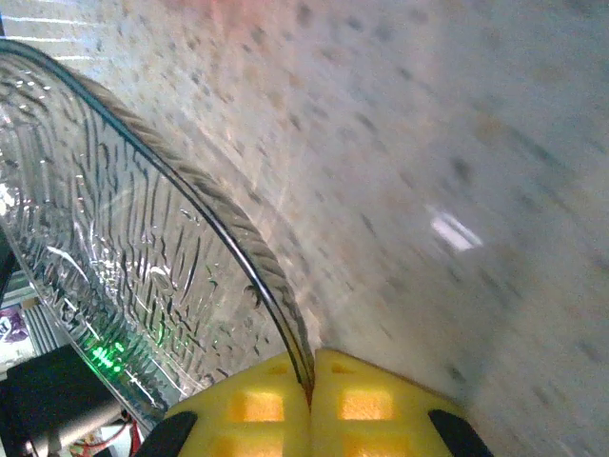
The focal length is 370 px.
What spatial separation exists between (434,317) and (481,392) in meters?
0.01

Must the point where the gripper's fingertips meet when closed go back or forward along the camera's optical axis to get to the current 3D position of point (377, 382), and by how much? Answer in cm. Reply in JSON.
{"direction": "back", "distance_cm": 2.1}

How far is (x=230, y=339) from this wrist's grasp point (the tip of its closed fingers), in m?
0.04

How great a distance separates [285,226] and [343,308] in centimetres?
2.4

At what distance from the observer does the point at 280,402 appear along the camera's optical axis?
0.227 ft

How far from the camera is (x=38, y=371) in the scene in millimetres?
230

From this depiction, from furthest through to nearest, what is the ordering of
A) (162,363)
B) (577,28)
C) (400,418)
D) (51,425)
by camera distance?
(51,425) → (162,363) → (400,418) → (577,28)

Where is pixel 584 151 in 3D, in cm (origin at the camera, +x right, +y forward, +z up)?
(3.3, 4.4, 1.0)

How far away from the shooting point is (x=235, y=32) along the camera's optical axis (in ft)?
0.28

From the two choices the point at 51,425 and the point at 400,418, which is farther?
the point at 51,425

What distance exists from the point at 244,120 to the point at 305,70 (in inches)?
0.97

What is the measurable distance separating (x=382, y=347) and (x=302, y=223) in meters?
0.03

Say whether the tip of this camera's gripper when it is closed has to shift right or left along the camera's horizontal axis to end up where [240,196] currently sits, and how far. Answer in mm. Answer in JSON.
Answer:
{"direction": "left", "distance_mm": 19}

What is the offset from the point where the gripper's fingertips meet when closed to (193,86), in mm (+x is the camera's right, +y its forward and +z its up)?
(-33, 11, 76)

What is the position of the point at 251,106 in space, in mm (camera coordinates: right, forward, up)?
(-13, 87, 30)

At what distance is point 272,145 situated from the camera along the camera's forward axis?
0.281ft

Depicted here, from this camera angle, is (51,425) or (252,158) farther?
(51,425)

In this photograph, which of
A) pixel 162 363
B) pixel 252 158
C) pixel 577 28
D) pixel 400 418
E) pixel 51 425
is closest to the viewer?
pixel 577 28

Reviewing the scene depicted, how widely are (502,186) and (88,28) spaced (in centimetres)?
17.1

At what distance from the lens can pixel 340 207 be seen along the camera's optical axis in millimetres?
75

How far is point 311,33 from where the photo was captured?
68 millimetres

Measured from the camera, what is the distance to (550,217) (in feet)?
0.16

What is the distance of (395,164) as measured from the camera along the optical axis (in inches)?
2.48

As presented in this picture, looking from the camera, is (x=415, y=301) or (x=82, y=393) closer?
(x=415, y=301)

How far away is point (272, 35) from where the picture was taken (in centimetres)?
7.6

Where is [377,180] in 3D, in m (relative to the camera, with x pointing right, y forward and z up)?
(0.013, 0.067, 0.009)

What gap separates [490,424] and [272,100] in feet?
0.25
